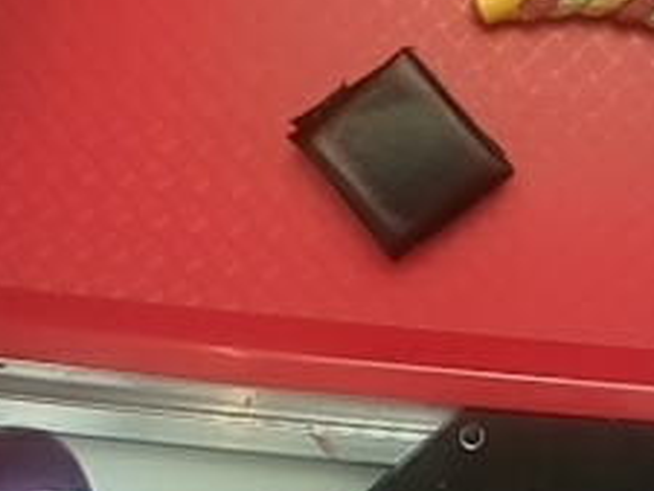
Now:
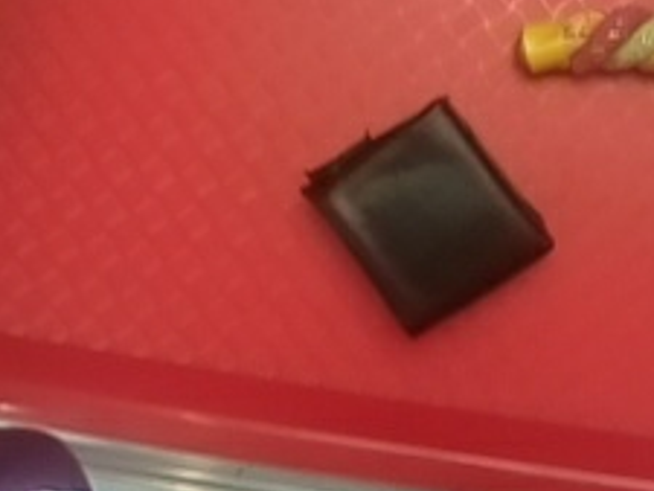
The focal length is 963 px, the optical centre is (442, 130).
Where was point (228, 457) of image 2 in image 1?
[237, 386]
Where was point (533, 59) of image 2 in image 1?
[486, 11]
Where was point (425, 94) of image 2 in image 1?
[393, 47]
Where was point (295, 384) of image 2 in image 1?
[293, 317]
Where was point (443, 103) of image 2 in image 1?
[408, 52]
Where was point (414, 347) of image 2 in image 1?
[397, 274]
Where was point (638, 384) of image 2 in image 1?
[600, 298]
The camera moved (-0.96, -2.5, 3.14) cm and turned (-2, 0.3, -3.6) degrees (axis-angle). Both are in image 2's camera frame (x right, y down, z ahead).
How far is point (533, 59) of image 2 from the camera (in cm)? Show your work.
Match in image 1: (486, 11)
Lens distortion: small
With the camera's turn undone = (486, 11) rotated by (2, -0.3, 3.6) degrees = (490, -20)
Parallax in y = -20 - 59 = -79 px
Pixels from centre = -20 - 130 = -150 px
Depth = (focal length · move down - pixels from centre · move ahead) / parallax = (963 · (-2.5) - (-150) · 3.14) / (-79) = (-2407.5 - (-471)) / (-79) = -1936.5 / (-79) = 24.5 cm
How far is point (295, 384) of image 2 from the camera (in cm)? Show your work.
Match in image 1: (293, 317)
Lens distortion: small
With the camera's turn undone = (293, 317) rotated by (2, -0.3, 3.6) degrees = (278, 273)
Parallax in y = 273 - 384 = -111 px
Pixels from centre = 273 - 130 = 143 px
Depth = (focal length · move down - pixels from centre · move ahead) / parallax = (963 · (-2.5) - 143 · 3.14) / (-111) = (-2407.5 - 449.02) / (-111) = -2856.52 / (-111) = 25.7 cm
